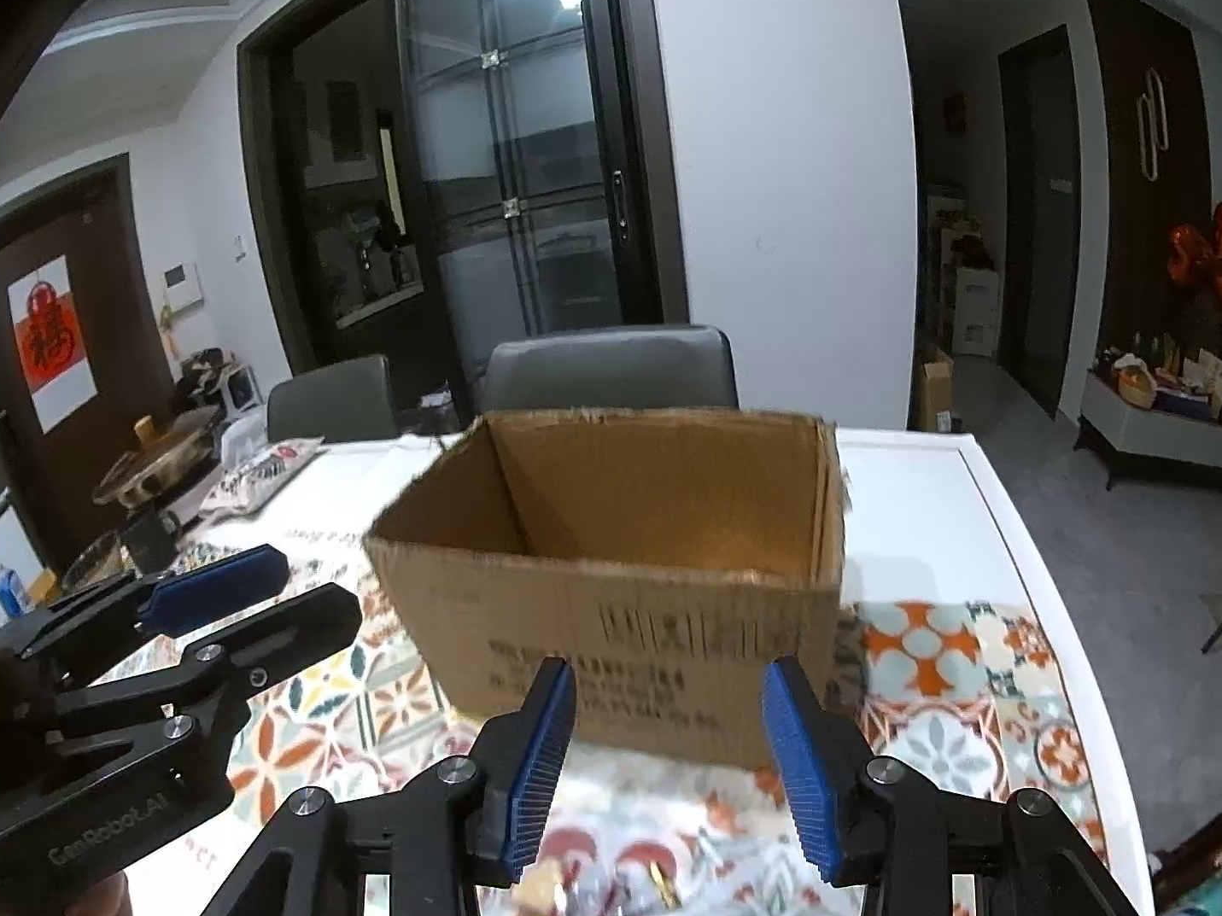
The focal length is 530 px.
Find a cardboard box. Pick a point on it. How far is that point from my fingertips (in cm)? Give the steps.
Where the fingertips would meet: at (674, 673), depth ≈ 12.9 cm
Cardboard box: at (669, 551), depth ≈ 37.8 cm
Forward = object depth − fingertip depth = 37.8 − 12.9 = 24.9 cm
Right of the fingertips ≈ -0.2 cm
Down from the fingertips ≈ -2.0 cm
Straight-line distance = √(forward² + right² + down²) = √(24.9² + (-0.2)² + (-2.0)²) = 25.0 cm
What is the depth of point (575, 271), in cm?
138.1
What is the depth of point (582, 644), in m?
0.23
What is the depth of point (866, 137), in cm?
92.3
